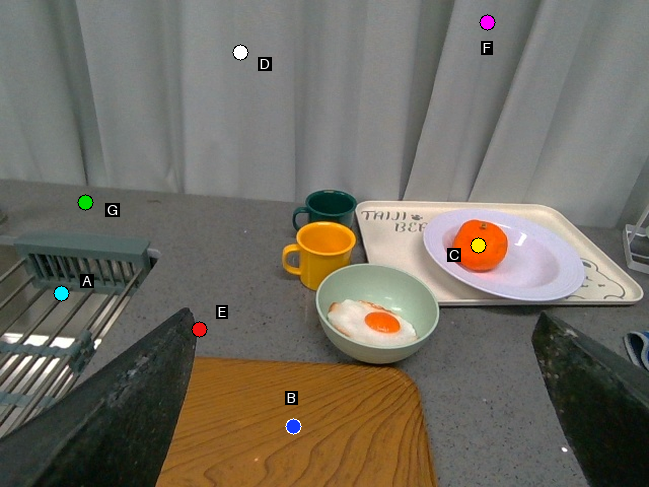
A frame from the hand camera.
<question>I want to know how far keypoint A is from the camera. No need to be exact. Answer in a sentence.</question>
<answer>Looking through the camera, keypoint A is about 61 cm away.</answer>
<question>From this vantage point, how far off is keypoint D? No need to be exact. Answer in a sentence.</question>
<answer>Measured from the camera, keypoint D is 62 cm away.</answer>
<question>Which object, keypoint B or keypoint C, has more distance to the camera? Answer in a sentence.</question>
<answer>Checking keypoint B against keypoint C, the farther from the camera turns out to be keypoint C.</answer>
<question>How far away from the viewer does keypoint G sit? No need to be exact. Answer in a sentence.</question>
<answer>The distance between the lens and keypoint G is 73 cm.</answer>
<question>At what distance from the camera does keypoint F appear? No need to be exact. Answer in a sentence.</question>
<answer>The z-distance from the camera to keypoint F is 58 cm.</answer>
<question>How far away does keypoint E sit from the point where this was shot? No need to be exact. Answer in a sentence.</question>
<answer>The range from the camera to keypoint E is 48 cm.</answer>
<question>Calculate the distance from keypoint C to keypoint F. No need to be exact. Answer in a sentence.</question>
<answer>In the real scene, keypoint C and keypoint F are separated by 32 cm, point to point.</answer>
